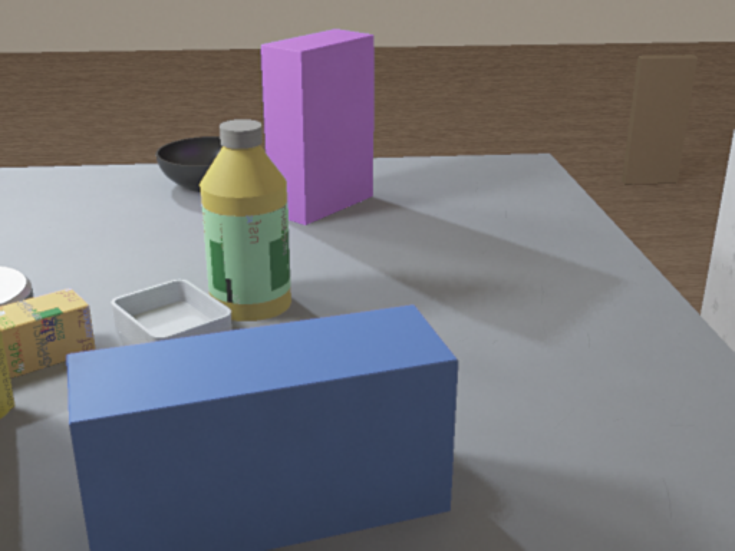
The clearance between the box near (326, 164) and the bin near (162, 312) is 18.3 cm.
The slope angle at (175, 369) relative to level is 0 deg.
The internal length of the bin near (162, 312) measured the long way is 7.4 cm.
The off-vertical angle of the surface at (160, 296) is 0 deg.
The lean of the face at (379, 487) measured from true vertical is 0 deg.
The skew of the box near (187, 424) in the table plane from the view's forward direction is 72 deg.
